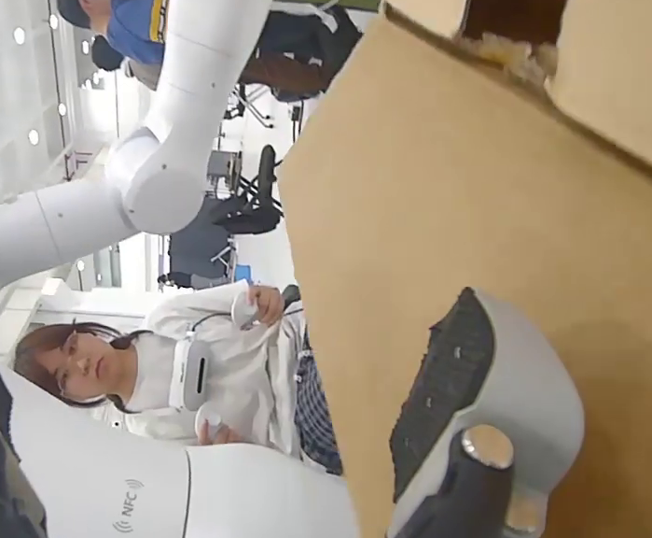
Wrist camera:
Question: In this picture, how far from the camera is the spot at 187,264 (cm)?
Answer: 394.3

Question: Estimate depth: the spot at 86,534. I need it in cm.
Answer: 24.2

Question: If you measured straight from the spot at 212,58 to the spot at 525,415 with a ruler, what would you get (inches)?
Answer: 18.2

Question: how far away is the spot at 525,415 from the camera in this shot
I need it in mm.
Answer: 84

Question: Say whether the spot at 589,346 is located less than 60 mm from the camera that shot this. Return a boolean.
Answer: False

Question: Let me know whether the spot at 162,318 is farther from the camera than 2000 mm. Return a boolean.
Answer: False

